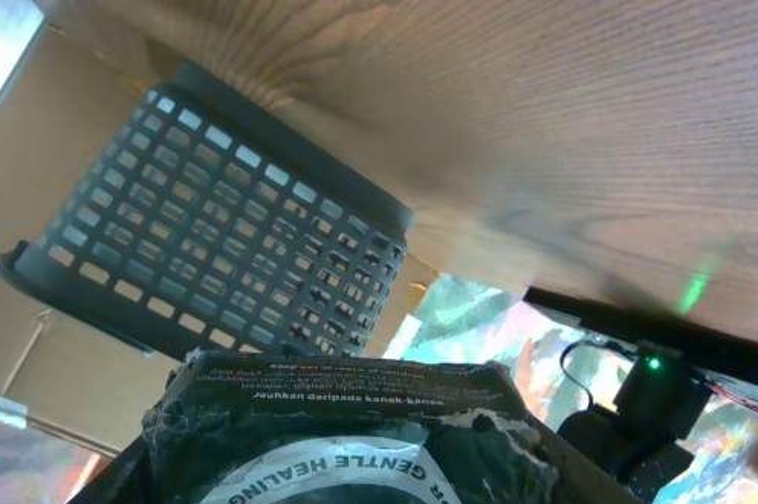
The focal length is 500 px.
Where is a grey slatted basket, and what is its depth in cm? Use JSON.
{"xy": [202, 251], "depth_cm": 51.2}
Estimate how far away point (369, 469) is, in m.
0.074
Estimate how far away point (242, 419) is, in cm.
7.5
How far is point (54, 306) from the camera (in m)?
0.444
